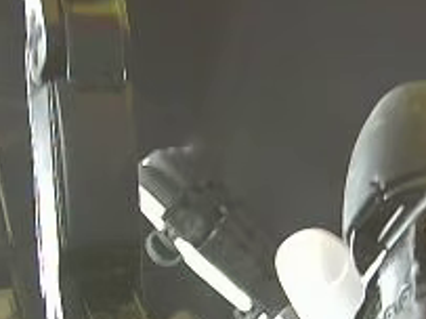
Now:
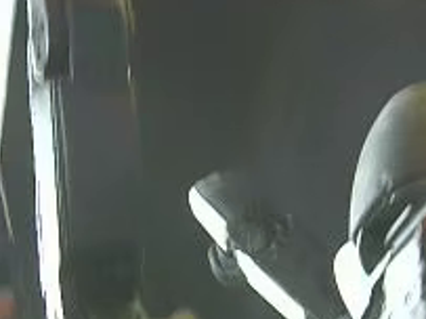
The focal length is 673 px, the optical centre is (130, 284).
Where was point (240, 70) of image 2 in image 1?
[191, 38]
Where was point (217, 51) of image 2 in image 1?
[167, 17]
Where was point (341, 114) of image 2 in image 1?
[293, 85]
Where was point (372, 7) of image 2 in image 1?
out of view
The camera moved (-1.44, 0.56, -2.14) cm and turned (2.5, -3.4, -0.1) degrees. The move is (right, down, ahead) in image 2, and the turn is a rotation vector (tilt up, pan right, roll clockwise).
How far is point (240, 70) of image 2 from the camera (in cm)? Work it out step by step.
Match in image 1: (191, 38)
Lens distortion: small
Corrected for the turn = (191, 38) rotated by (-2.5, 3.4, 0.1) degrees = (231, 69)
Parallax in x = 231 − 240 = -9 px, too small to triangulate
Estimated depth ≈ 74.0 cm
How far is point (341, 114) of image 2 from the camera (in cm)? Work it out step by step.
Match in image 1: (293, 85)
Lens distortion: small
Corrected for the turn = (293, 85) rotated by (-2.5, 3.4, 0.1) degrees = (334, 114)
Parallax in x = 334 − 341 = -7 px, too small to triangulate
Estimated depth ≈ 72.4 cm
